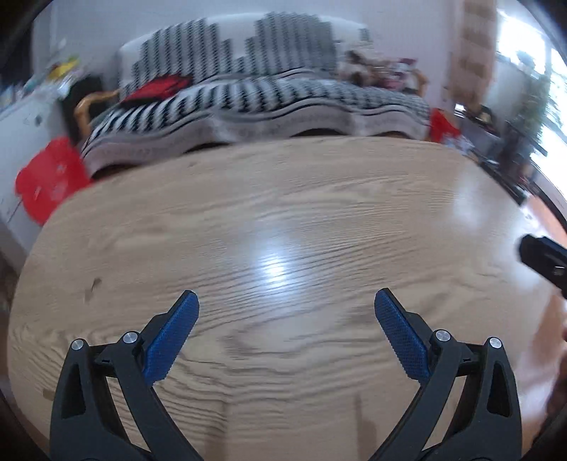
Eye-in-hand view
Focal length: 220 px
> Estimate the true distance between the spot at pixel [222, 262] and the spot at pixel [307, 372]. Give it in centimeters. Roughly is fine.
14 cm.
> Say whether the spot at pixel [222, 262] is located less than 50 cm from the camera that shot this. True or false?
True.
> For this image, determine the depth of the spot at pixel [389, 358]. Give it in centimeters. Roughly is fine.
15 cm.
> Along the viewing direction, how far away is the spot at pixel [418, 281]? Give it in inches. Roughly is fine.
8 in.
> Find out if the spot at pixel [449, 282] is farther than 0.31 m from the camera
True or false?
False.
